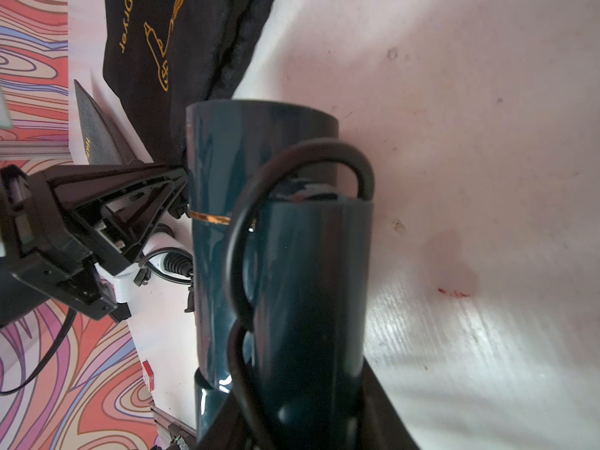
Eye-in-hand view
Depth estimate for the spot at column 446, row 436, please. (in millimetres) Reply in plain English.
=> The camera is separated from the spot at column 446, row 436 by 129 millimetres.
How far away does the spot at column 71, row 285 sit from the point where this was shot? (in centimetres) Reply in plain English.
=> The spot at column 71, row 285 has a depth from the camera of 16.5 centimetres.
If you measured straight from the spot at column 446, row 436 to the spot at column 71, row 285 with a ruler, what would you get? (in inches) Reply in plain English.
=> The straight-line distance between the spot at column 446, row 436 and the spot at column 71, row 285 is 9.2 inches.
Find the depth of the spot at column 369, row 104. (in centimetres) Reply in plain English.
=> The spot at column 369, row 104 has a depth from the camera of 11.8 centimetres.
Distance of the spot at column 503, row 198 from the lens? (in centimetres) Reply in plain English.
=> The camera is separated from the spot at column 503, row 198 by 9.2 centimetres.
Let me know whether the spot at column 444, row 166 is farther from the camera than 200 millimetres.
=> No
